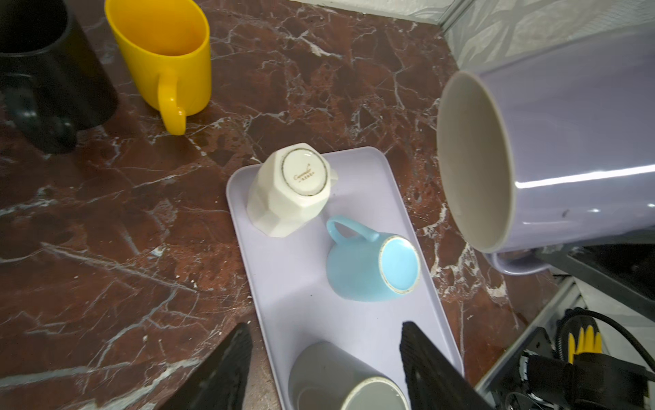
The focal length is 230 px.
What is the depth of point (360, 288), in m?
0.264
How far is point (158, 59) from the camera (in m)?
0.212
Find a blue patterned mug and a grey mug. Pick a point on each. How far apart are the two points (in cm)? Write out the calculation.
Blue patterned mug: at (374, 265), depth ≈ 24.2 cm
Grey mug: at (547, 118), depth ≈ 7.9 cm
Offset in the image plane ≈ 9.2 cm
Depth offset = 24.2 − 7.9 = 16.3 cm
Straight-line distance = √(offset in the image plane² + depth offset²) = √(9.2² + 16.3²) = 18.7 cm
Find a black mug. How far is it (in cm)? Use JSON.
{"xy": [58, 91], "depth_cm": 20.5}
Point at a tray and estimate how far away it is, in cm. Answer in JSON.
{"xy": [303, 315], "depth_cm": 29.2}
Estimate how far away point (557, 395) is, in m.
0.364
